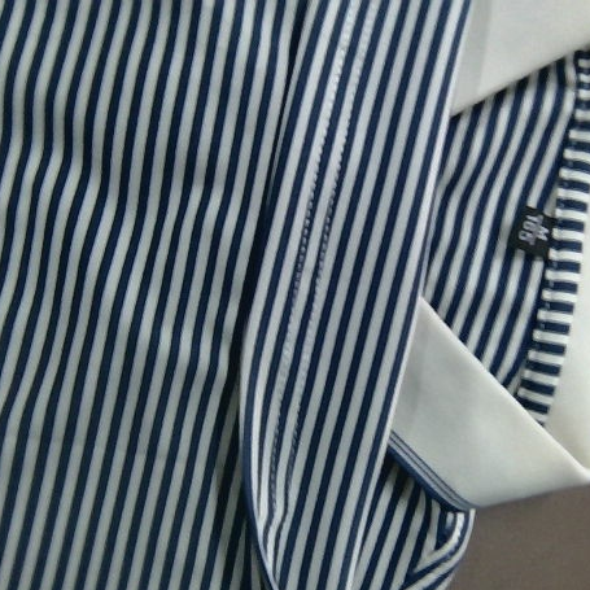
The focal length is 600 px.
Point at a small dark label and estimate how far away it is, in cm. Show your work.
Pixel: (531, 230)
Edge pixels: (526, 252), (539, 210)
Size in the image = sqrt((539 - 526)**2 + (252 - 210)**2) = 44 px
True size ~ 1.4 cm
Distance = focal length * true size / size in the image = 600 * 1.4 / 44 = 19.1 cm
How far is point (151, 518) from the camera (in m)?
0.182
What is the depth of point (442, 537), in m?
0.190
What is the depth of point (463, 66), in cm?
19.1
